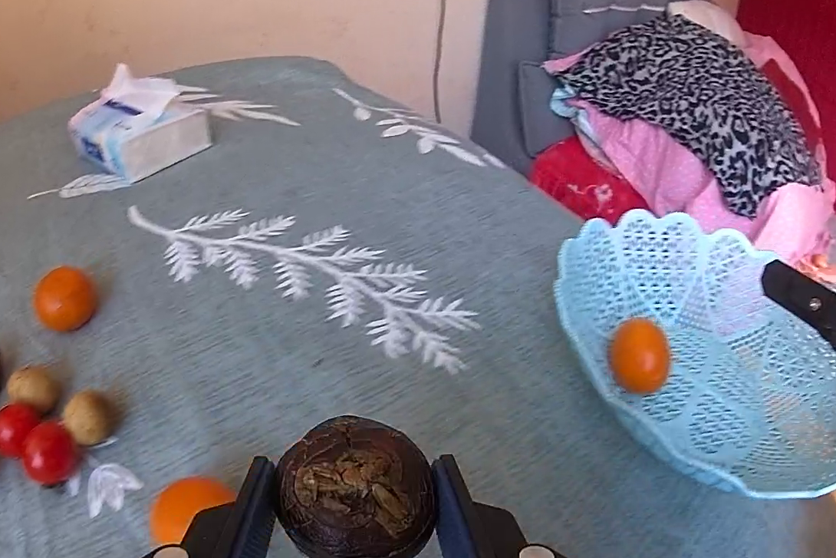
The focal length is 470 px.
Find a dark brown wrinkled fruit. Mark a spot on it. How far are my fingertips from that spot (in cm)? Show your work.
Where the fingertips would meet: at (351, 471), depth ≈ 13.1 cm
Dark brown wrinkled fruit: at (356, 504), depth ≈ 10.0 cm
Ahead = object depth - fingertip depth = 10.0 - 13.1 = -3.1 cm
Right of the fingertips ≈ 0.1 cm
Down from the fingertips ≈ 0.0 cm
Total distance = sqrt(ahead^2 + right^2 + down^2) = sqrt((-3.1)^2 + 0.1^2 + 0.0^2) = 3.1 cm
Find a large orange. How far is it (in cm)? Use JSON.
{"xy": [194, 493], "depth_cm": 16.5}
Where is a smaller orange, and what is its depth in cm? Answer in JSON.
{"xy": [66, 300], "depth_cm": 23.6}
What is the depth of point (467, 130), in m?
1.59
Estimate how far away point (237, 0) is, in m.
0.93
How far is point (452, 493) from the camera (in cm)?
10.0
